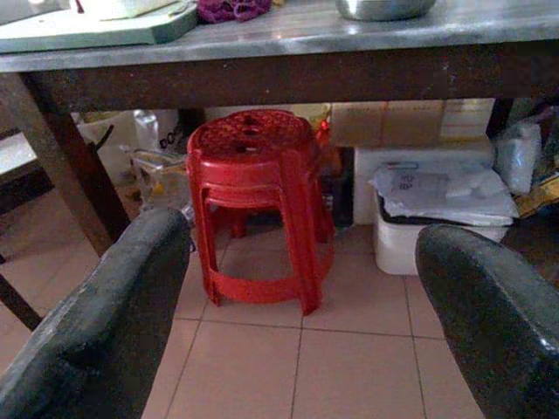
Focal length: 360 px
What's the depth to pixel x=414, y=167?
39 in

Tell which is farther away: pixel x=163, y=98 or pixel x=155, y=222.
pixel x=163, y=98

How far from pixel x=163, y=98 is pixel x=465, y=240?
21 in

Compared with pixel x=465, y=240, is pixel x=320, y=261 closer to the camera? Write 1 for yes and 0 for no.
0

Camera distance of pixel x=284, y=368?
34 in

